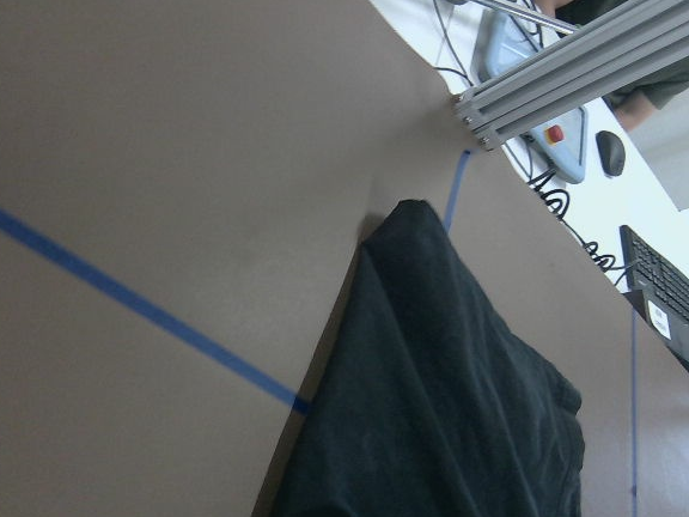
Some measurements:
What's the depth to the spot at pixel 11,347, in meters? 0.261 m.
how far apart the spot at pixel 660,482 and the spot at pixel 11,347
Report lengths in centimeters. 76.8 cm.
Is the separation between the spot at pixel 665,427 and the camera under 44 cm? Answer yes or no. No.
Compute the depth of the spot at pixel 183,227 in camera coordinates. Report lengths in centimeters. 34.2 cm.
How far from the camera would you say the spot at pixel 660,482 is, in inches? 28.1 in.
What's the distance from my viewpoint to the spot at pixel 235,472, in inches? 12.5 in.
